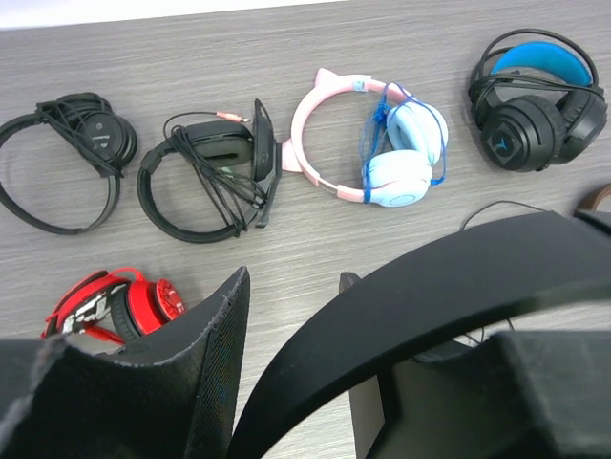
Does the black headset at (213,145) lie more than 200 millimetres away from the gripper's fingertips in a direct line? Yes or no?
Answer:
Yes.
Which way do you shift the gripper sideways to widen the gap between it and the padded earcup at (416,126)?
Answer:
left
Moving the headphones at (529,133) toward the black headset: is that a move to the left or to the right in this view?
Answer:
left
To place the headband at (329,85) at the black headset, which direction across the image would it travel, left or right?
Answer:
left
